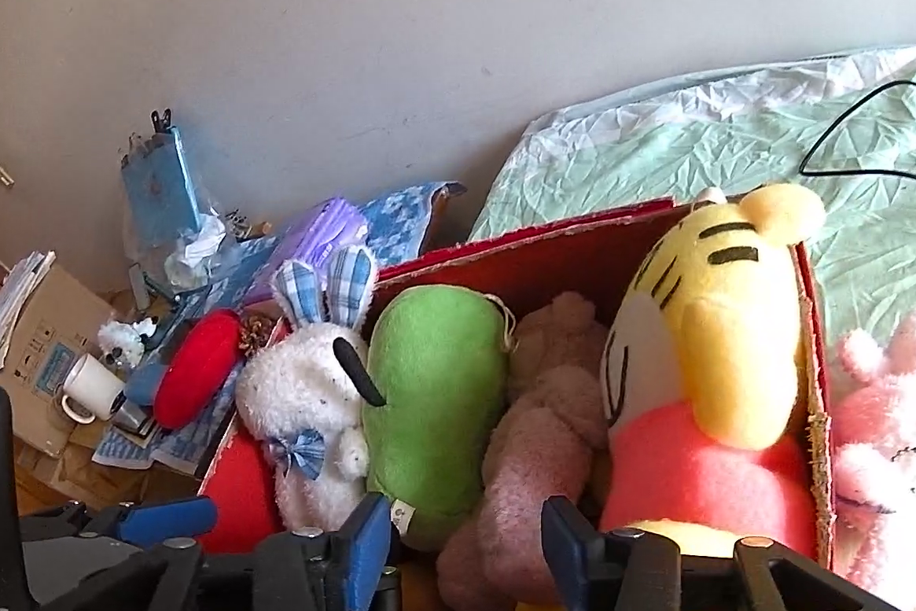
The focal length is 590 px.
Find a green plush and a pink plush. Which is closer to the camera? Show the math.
Green plush: pixel (435, 350), depth ≈ 26.8 cm
Pink plush: pixel (911, 439), depth ≈ 17.2 cm
Depths: 17.2 < 26.8
Answer: pink plush
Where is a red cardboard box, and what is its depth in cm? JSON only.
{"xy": [593, 254], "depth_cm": 26.4}
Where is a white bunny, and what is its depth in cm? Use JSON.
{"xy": [300, 403], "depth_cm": 27.5}
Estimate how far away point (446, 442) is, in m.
0.27
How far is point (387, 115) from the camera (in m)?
0.72
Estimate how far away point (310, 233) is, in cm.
62.7
